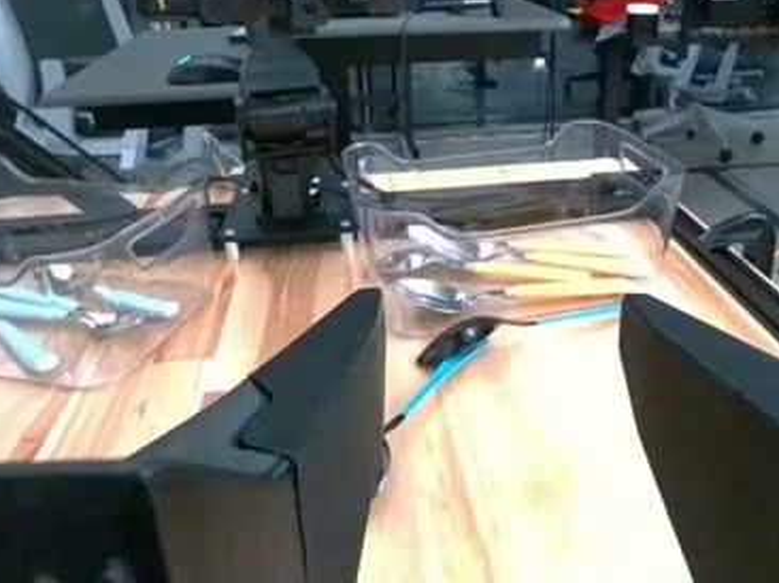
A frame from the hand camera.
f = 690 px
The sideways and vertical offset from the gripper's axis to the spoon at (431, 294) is 3.1 centimeters left and 20.5 centimeters down.
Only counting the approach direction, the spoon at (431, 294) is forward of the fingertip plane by 38.3 centimeters.
